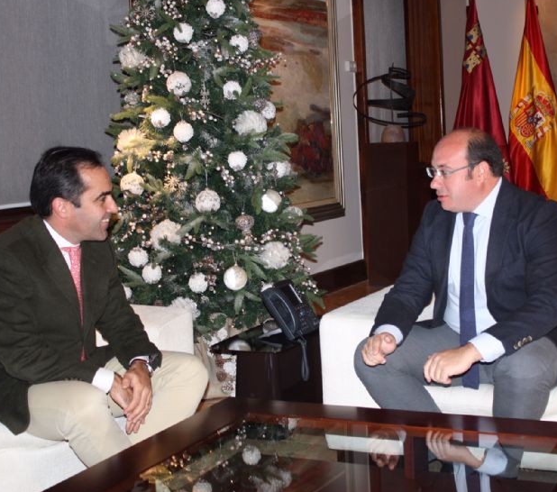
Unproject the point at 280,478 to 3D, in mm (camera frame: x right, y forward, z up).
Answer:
(5, 2107, -563)

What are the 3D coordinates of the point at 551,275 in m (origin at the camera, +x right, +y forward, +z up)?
(0.87, 2.77, -0.09)

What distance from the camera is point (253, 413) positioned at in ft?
8.10

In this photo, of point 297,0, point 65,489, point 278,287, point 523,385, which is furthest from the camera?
point 297,0

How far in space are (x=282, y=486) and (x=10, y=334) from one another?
1037mm

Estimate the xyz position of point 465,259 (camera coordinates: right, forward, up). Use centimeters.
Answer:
(65, 301, -5)

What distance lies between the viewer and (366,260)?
784 centimetres

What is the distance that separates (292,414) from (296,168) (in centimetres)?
435

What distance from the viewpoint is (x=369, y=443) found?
2232 millimetres

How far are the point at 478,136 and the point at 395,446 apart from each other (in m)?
1.24

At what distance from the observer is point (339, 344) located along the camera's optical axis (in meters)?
3.16

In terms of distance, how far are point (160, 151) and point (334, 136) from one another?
2956 millimetres

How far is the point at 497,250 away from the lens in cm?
293

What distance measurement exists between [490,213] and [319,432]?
3.63 ft

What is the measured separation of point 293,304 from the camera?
3.47 metres

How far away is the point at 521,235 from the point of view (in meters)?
2.89

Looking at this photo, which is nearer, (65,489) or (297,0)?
(65,489)

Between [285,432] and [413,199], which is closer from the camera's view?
[285,432]

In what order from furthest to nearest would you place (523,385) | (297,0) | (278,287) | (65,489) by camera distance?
(297,0) → (278,287) → (523,385) → (65,489)

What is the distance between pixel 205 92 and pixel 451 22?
5.07 m

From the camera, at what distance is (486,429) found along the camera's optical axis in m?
2.19

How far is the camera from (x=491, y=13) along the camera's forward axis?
353 inches

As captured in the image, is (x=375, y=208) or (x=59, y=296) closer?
(x=59, y=296)
